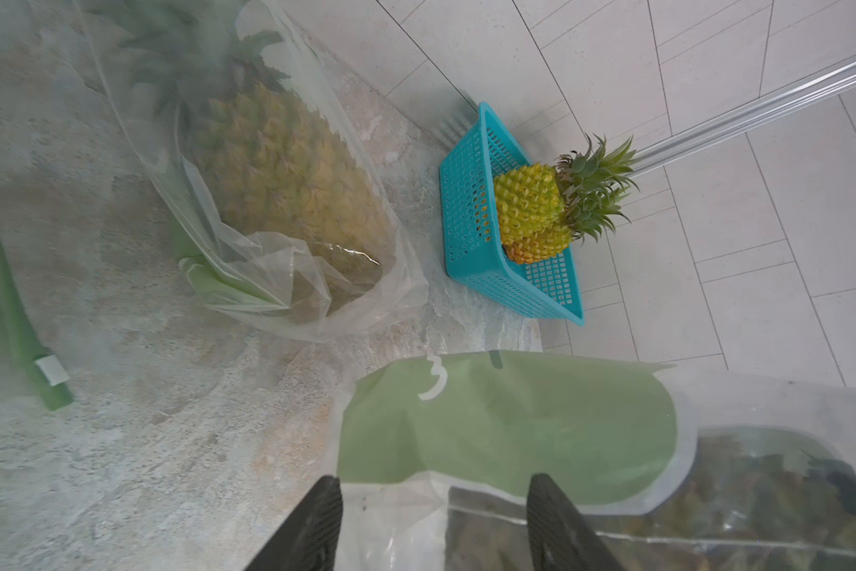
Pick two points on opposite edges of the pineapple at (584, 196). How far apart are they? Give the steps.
True size: about 22.5 cm
Edges: (540, 260), (618, 148)
Apparent size = sqrt((618 - 540)^2 + (260 - 148)^2) = 136 px
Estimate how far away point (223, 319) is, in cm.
25.5
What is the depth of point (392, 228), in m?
0.261
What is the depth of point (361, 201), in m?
0.244
